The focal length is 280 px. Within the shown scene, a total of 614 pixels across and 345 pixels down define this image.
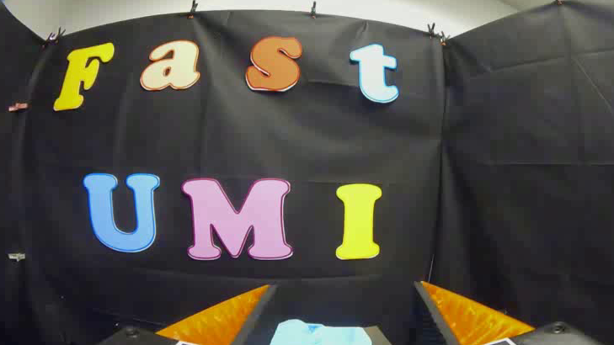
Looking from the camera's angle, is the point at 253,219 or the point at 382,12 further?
the point at 382,12

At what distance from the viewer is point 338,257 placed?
0.890m

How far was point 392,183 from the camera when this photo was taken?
0.949 meters

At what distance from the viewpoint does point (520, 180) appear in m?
0.649

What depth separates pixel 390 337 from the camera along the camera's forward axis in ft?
2.910

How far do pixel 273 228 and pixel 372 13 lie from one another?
1104 mm

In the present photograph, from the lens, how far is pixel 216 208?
850 mm

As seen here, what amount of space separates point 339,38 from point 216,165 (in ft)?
2.362

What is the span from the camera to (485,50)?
79.5cm

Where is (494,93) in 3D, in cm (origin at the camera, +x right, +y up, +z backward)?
(64.6, 32.3, -76.7)

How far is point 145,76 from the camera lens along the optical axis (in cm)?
83.4

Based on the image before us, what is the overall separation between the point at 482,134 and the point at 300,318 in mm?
990

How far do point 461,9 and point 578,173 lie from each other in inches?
63.12

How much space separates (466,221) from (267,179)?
718mm

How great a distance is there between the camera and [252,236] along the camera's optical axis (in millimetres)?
858

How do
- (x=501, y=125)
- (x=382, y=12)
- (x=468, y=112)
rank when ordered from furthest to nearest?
(x=382, y=12) → (x=468, y=112) → (x=501, y=125)

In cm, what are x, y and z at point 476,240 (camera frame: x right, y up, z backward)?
(57.4, -27.4, -79.6)

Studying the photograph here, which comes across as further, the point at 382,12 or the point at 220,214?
the point at 382,12

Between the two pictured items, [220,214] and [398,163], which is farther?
[398,163]

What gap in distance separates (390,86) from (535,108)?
54.9cm

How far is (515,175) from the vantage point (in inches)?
26.52

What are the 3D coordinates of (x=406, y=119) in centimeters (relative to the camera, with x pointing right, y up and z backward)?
(37.5, 23.7, -98.7)

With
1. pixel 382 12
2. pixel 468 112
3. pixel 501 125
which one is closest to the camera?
pixel 501 125
